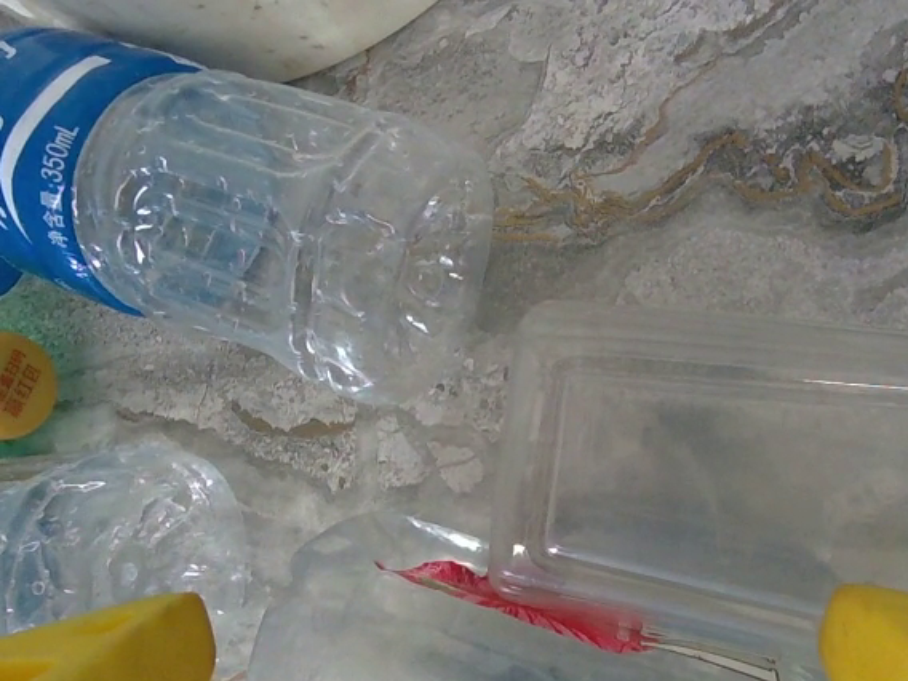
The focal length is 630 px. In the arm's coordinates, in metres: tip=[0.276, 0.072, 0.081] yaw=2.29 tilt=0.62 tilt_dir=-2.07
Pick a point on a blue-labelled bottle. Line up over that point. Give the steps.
Blue-labelled bottle: pixel (296, 224)
Where the gripper would land: (582, 559)
Gap right in the picture ≈ -0.041 m
Gap up in the picture ≈ 0.067 m
Picture right, in the arm's axes = (cos(yaw), sin(yaw)) = (cos(2.29), sin(2.29)) = (-0.659, 0.752)
Picture up, in the arm's axes = (-sin(yaw), cos(yaw)) = (-0.752, -0.659)
Move = gap right × picture right + gap up × picture up = -0.041 × (-0.659, 0.752) + 0.067 × (-0.752, -0.659) = (-0.023, -0.075) m
New position = tip + move = (0.276, 0.072) + (-0.023, -0.075) = (0.253, -0.003) m
Length of the move = √((-0.023)² + (-0.075)²) = 0.078 m
Lined up before the move (within 0.02 m)? 0.078 ≥ 0.02, so no
